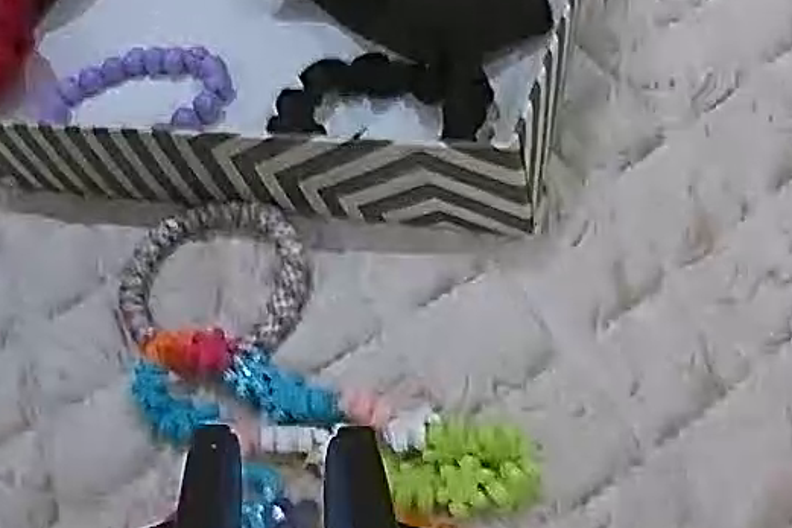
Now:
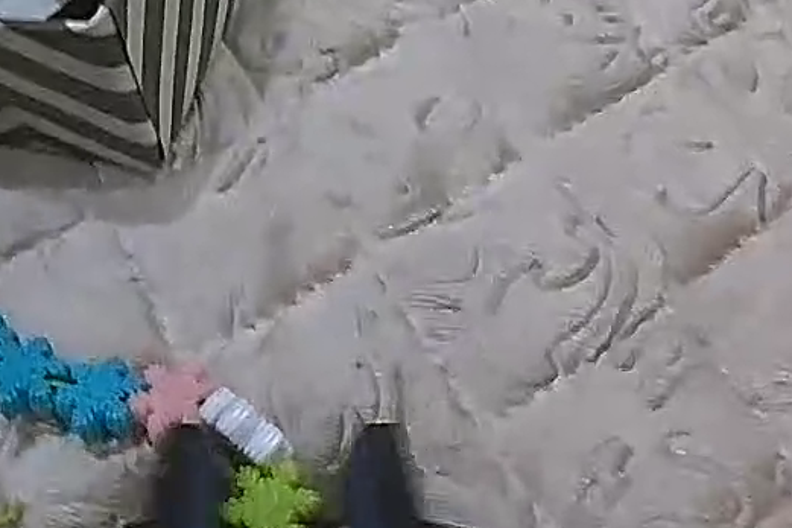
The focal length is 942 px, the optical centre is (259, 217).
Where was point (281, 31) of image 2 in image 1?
[587, 139]
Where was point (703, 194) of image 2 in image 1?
out of view
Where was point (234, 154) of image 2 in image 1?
[577, 221]
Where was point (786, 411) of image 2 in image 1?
out of view
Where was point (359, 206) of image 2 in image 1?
[663, 247]
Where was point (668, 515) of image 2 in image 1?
out of view
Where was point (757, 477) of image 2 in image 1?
out of view
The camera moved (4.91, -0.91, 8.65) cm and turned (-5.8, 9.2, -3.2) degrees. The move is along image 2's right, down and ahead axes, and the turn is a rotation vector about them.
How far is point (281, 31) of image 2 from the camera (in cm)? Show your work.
In image 1: (587, 139)
Lens distortion: too large to triangulate
Estimated depth ~ 17.6 cm
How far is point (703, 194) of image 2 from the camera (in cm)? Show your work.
In image 1: out of view, so can't triangulate
Estimated depth ~ 13.9 cm
